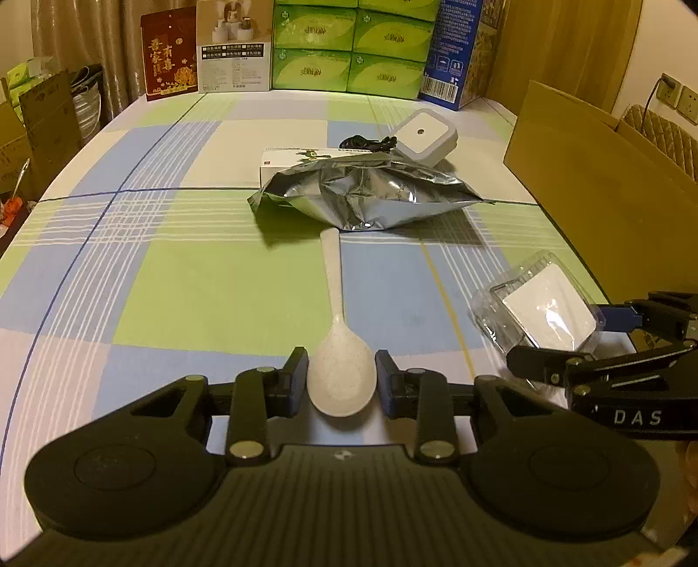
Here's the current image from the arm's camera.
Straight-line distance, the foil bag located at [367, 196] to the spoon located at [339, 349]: 13 cm.
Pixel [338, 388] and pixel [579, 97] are 100 cm apart.
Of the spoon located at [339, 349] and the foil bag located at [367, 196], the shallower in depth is the spoon.
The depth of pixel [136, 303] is 18 cm.
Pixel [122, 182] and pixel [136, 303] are 18 cm apart.
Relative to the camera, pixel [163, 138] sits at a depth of 34 cm.
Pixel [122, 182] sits 27 cm from the camera.
